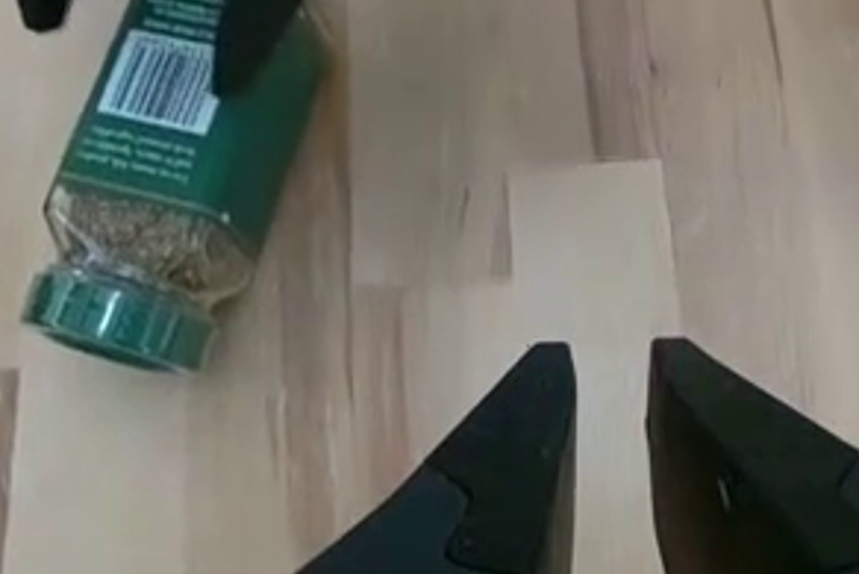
Operator: Which way, up or down in the image, would the green-lidded jar at pixel x=180, y=157 have to slide to end up at the green lid at pixel x=113, y=319?
Robot: down
Operator: Which way, right or left, should the green lid at pixel x=113, y=319 be shifted to be centred horizontally in the image?
Robot: right
Operator: Does the green lid at pixel x=113, y=319 measure wider than 2in?
Robot: no
